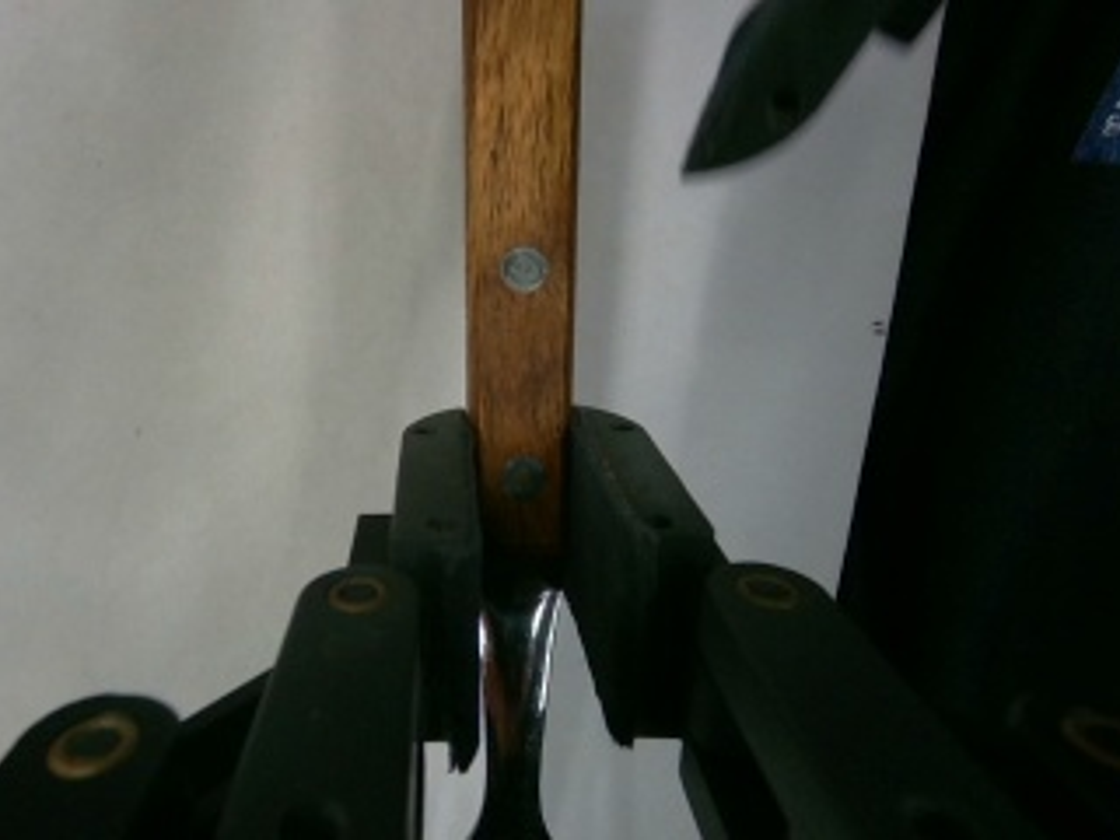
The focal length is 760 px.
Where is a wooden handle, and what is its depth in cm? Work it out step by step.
Pixel: (540, 229)
Endpoints: (467, 288), (572, 288)
Apparent size = 572 - 467 = 105 px
Physical size: about 1.2 cm
Depth = focal length * physical size / apparent size = 760 * 1.2 / 105 = 8.7 cm
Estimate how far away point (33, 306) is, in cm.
15.4
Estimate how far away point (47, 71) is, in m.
0.156
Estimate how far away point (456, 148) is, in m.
0.153
